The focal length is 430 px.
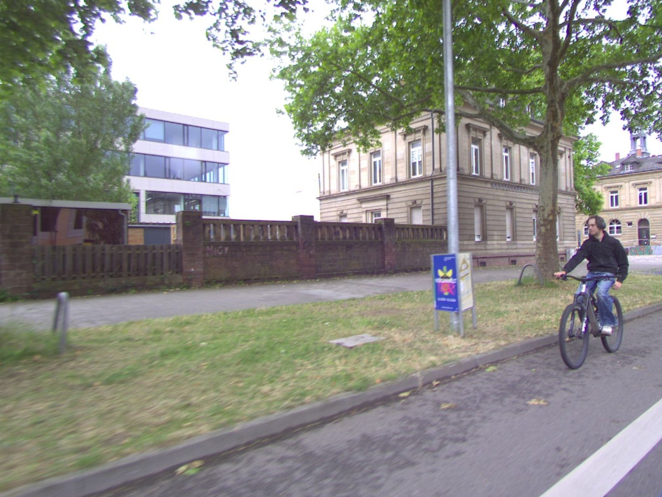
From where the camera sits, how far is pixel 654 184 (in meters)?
51.0

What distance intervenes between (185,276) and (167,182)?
120ft

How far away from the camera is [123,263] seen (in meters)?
13.9

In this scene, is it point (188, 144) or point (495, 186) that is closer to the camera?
point (495, 186)

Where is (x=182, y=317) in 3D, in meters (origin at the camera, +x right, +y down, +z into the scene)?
(-2.97, 1.32, 8.95)

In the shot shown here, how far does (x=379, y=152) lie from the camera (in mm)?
28895

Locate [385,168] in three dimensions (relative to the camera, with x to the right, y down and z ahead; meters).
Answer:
(3.60, -5.08, 28.23)

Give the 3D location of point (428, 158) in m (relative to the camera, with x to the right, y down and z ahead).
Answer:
(5.81, -5.12, 25.22)

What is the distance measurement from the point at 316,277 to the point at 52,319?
33.5ft

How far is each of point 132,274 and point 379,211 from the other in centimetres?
1796

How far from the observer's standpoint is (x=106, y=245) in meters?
14.8

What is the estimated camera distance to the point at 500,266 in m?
25.6

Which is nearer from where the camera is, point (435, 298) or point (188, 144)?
point (435, 298)

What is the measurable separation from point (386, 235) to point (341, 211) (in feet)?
37.6

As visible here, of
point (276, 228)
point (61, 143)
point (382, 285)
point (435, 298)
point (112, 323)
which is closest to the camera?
point (435, 298)

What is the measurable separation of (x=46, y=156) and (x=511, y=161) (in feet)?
86.3

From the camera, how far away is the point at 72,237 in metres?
14.2

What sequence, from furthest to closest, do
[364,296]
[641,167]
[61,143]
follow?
[641,167]
[61,143]
[364,296]

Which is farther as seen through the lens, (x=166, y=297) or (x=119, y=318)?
(x=166, y=297)

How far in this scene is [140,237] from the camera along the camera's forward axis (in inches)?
921

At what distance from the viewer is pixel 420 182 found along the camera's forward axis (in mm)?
25459

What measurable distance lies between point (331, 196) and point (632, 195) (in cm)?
4381

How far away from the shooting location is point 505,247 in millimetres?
26808
